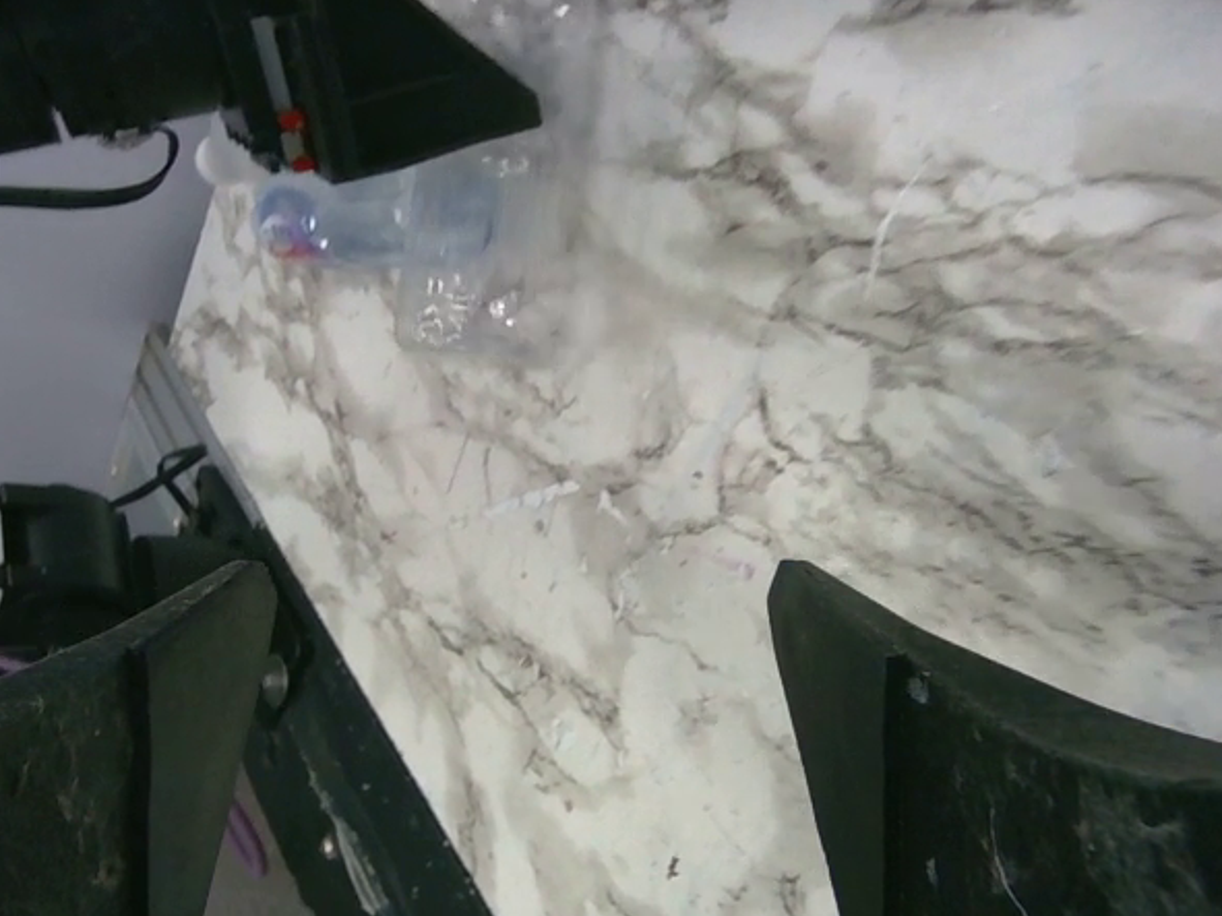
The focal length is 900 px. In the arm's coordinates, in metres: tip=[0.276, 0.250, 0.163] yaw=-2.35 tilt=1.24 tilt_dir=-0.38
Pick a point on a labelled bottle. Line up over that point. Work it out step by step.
Labelled bottle: pixel (364, 216)
Spot straight below the gripper: (931, 593)
Error right in the image ≈ -0.251 m
Error up in the image ≈ 0.194 m
Image right, in the arm's axes = (cos(yaw), sin(yaw)) = (cos(-2.35), sin(-2.35)) = (-0.703, -0.711)
Image up, in the arm's axes = (-sin(yaw), cos(yaw)) = (0.711, -0.703)
Move = error right × image right + error up × image up = -0.251 × (-0.703, -0.711) + 0.194 × (0.711, -0.703) = (0.314, 0.042) m
New position = tip + move = (0.276, 0.250) + (0.314, 0.042) = (0.590, 0.292) m
Length of the move = √(0.314² + 0.042²) = 0.317 m
Lined up before the move (within 0.02 m)? 0.317 ≥ 0.02, so no
